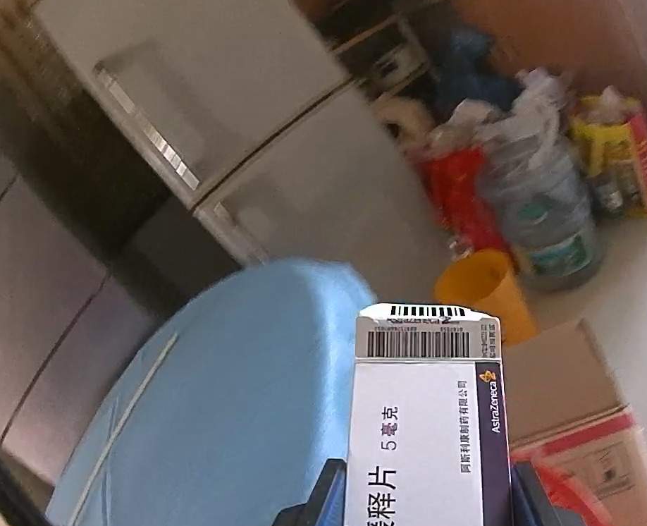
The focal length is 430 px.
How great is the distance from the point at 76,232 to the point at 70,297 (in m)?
0.146

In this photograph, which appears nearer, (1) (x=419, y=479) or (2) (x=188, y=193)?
(1) (x=419, y=479)

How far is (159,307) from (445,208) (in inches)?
32.36

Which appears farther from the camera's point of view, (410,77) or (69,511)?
(410,77)

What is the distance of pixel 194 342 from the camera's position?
2.184 ft

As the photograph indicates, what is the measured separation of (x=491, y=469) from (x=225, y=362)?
46.2 cm

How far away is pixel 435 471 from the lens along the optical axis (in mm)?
101

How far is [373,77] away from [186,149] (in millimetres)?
780

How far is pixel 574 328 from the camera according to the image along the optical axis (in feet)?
1.385

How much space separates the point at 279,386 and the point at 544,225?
2.651ft

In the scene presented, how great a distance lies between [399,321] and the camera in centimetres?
13.1

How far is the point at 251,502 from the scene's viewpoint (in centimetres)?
29.9

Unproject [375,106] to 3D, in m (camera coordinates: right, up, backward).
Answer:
(0.147, 0.525, -1.376)

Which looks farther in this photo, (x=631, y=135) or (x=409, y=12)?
(x=409, y=12)

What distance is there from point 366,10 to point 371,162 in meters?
0.731

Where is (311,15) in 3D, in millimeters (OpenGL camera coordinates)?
(-91, 867, -1343)

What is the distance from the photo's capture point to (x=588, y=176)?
1.008 m

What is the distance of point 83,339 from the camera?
918mm

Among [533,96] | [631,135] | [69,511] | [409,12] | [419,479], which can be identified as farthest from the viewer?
[409,12]

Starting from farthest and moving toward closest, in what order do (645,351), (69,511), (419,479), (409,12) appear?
(409,12), (645,351), (69,511), (419,479)

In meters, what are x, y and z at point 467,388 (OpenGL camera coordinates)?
(0.041, -0.035, -0.115)

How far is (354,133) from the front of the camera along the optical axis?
1.094 m

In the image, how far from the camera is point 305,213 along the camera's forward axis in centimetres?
107.7
